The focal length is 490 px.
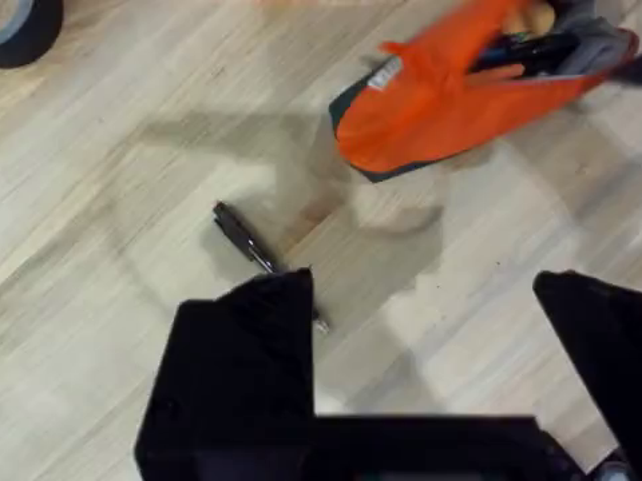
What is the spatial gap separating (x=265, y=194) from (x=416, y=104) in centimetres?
14.7

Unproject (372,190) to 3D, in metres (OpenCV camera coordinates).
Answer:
(0.044, -0.043, 0.419)

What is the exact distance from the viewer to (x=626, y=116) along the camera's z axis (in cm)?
43.9

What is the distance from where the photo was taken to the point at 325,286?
16.66 inches

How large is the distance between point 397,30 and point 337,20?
5.1 centimetres

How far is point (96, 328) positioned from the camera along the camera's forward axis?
403 mm

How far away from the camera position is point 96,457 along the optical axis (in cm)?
41.5

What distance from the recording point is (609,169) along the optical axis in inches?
17.43

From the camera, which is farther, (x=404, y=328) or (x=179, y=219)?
(x=404, y=328)

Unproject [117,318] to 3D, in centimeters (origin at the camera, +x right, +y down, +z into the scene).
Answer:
(-17.0, 6.5, 40.4)

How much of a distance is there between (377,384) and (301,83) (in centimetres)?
27.0

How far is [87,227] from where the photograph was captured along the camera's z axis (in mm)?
393

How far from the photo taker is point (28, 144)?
0.381m

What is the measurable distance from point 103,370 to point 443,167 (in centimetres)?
33.8

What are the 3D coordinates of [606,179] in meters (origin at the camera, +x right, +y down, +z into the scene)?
(0.258, -0.055, 0.444)

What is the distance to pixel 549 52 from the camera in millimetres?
388

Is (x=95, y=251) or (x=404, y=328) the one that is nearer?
(x=95, y=251)

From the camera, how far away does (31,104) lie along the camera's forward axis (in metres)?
0.378

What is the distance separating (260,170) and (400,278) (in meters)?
0.154

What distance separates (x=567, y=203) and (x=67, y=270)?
17.14 inches
